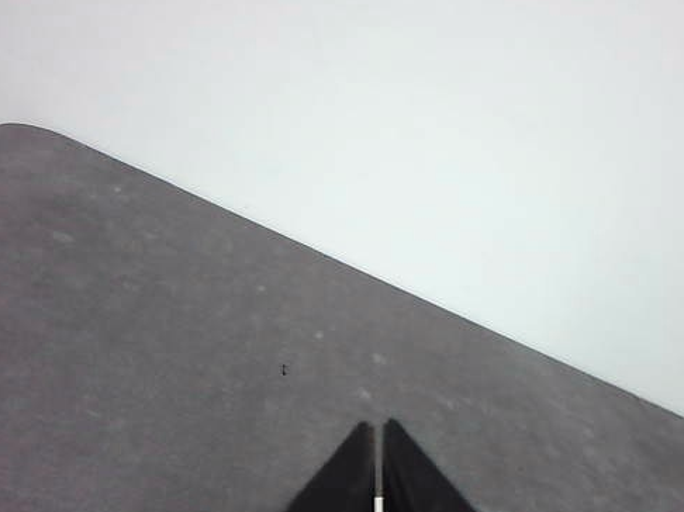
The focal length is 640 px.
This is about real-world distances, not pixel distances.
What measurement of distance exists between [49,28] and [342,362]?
457mm

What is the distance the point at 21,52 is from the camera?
697mm

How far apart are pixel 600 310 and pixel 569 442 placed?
21.6 cm

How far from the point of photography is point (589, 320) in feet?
2.65

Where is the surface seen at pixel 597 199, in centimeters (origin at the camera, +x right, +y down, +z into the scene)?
(30.2, -6.8, 74.5)

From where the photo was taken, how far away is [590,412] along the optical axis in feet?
2.44

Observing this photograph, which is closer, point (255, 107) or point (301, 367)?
point (301, 367)

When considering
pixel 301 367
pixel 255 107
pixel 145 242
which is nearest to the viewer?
pixel 301 367

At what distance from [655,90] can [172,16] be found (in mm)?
521

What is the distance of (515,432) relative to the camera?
618mm

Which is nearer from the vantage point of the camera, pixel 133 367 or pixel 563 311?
pixel 133 367

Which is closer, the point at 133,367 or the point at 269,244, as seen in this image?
the point at 133,367

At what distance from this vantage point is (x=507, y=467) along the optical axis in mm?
555

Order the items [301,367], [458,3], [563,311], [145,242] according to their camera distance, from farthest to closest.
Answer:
[563,311], [458,3], [145,242], [301,367]

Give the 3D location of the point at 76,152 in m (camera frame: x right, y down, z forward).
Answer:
(-0.285, -0.111, 0.717)

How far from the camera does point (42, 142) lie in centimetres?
69.9

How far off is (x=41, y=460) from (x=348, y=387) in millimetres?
261

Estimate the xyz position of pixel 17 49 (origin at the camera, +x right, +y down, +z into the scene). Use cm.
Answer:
(-33.4, -21.3, 69.6)

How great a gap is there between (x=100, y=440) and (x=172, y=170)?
420 millimetres

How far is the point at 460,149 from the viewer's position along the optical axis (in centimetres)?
72.7

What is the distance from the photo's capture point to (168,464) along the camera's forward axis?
1.270ft

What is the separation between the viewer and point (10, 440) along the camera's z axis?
35.4 centimetres

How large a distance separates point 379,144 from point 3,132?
0.39m
